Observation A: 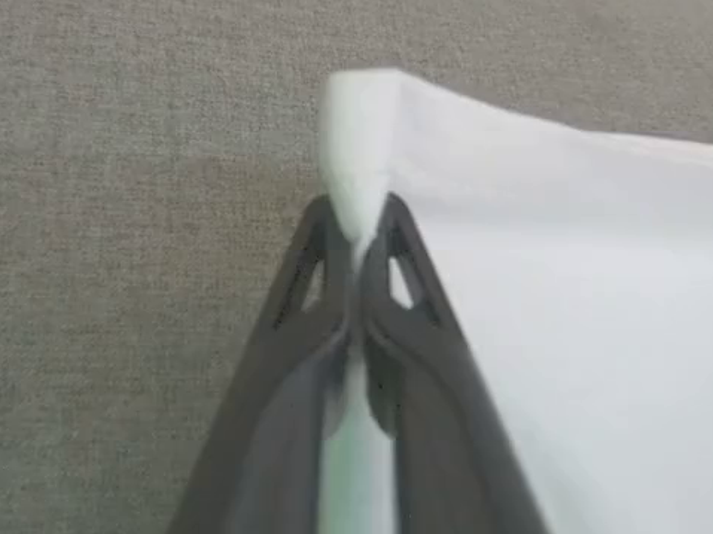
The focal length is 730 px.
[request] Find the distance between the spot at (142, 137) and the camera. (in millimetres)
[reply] Approximately 178 millimeters
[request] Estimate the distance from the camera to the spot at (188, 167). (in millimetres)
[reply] Approximately 180 millimeters
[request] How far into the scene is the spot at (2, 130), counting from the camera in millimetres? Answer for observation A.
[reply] Approximately 166 millimeters
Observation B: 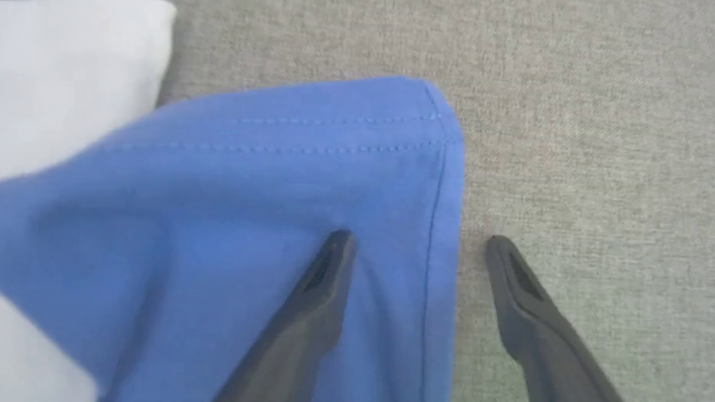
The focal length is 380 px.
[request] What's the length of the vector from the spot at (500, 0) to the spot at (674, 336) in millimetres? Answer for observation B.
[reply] Approximately 114 millimeters
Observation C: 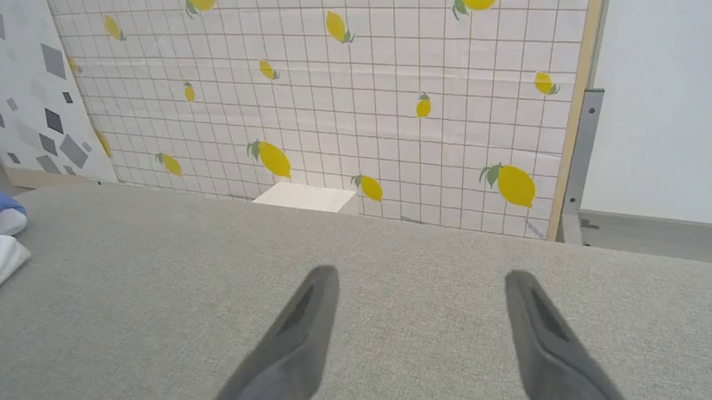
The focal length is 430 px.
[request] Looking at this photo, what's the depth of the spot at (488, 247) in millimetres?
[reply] Approximately 398 millimeters
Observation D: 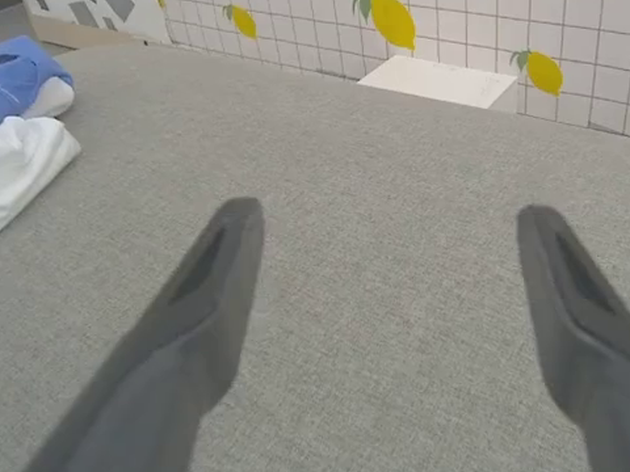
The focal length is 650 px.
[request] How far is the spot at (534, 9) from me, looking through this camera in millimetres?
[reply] Approximately 856 millimeters
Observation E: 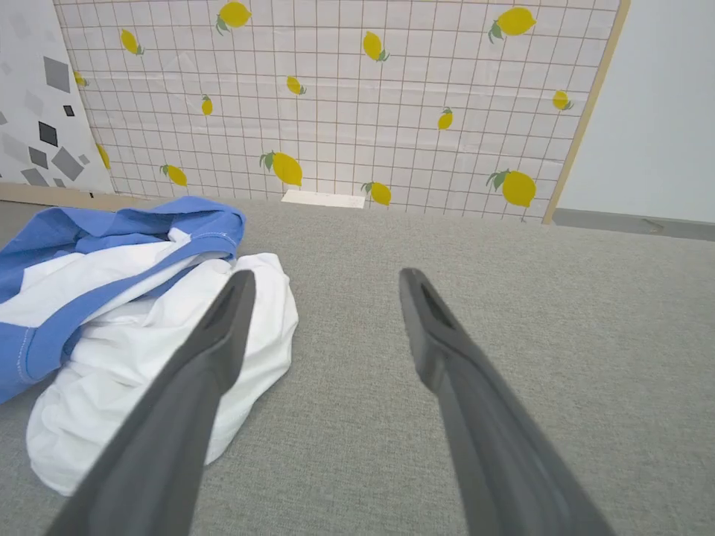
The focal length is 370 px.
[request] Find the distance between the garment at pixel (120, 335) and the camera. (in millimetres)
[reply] Approximately 219 millimeters
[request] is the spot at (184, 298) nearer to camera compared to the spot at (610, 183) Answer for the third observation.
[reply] Yes
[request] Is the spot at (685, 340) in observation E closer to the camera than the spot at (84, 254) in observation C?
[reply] Yes
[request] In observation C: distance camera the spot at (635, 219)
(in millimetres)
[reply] Approximately 994 millimeters
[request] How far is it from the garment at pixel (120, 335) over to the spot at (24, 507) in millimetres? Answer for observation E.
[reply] Approximately 109 millimeters
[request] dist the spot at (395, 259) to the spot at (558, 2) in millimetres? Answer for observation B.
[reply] Approximately 96 millimeters
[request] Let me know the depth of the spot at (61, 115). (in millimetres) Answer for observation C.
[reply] Approximately 1362 millimeters
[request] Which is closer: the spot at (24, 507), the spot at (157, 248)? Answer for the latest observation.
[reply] The spot at (24, 507)
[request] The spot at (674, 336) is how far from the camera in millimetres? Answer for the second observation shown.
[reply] Approximately 98 millimeters
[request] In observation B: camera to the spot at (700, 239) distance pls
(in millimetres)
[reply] Approximately 102 millimeters
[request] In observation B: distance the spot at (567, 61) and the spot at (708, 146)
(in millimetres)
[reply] Approximately 53 millimeters
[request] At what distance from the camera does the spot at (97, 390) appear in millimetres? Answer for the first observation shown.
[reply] Approximately 159 millimeters
